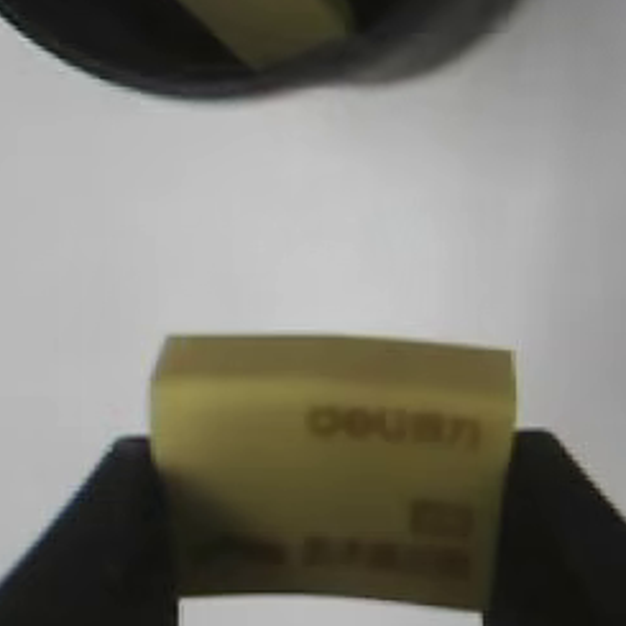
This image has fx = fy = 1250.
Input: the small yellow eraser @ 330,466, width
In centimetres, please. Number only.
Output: 3.0
